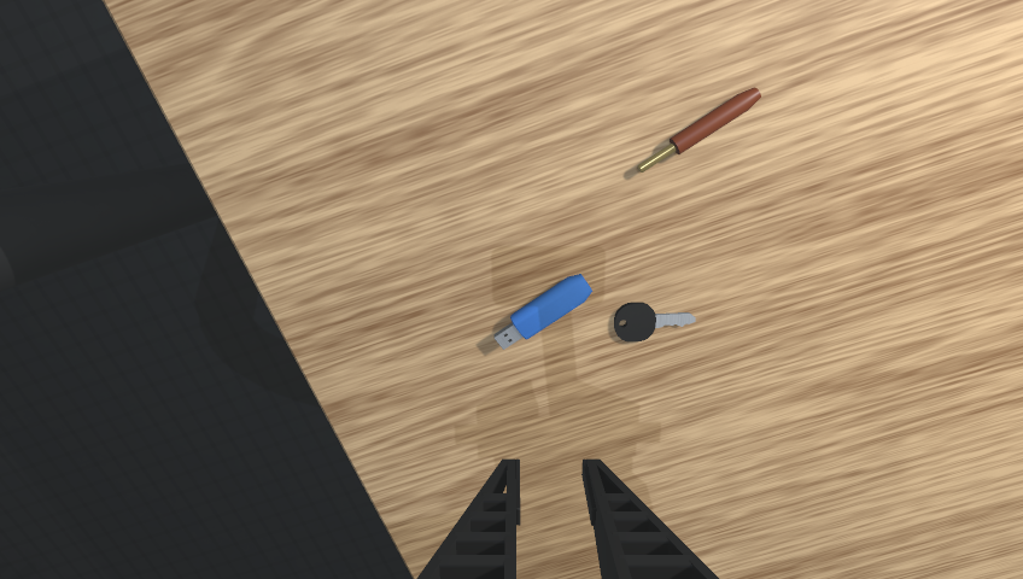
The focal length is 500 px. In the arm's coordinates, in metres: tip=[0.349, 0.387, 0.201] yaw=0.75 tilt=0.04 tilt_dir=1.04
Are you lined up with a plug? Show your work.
Plug: pixel (544, 310)
Spot straight below the gripper: (527, 321)
Gap right in the image ~ 0.008 m
Gap up in the image ~ 0.005 m
Image right, in the arm's axes = (cos(yaw), sin(yaw)) = (cos(0.75), sin(0.75)) = (0.732, 0.682)
Image up, in the arm's axes = (-sin(yaw), cos(yaw)) = (-0.682, 0.732)
Move = gap right * image right + gap up * image up = 0.008 * (0.732, 0.682) + 0.005 * (-0.682, 0.732) = (0.002, 0.009) m
New position = tip + move = (0.349, 0.387) + (0.002, 0.009) = (0.351, 0.396) m
Length of the move = sqrt(0.002**2 + 0.009**2) = 0.009 m
Lined up (within 0.02 m)? 0.009 < 0.02, so yes
